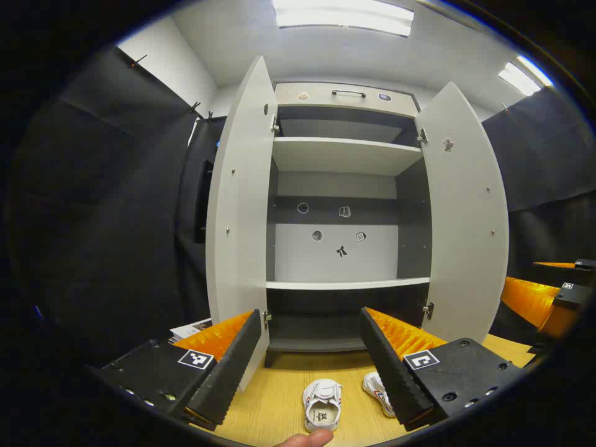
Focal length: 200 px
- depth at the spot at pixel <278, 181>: 0.764 m
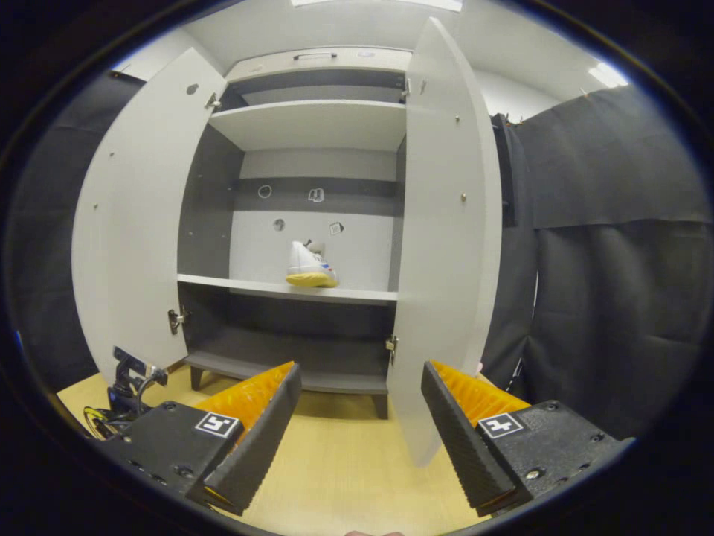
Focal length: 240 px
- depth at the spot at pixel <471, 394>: 0.094 m
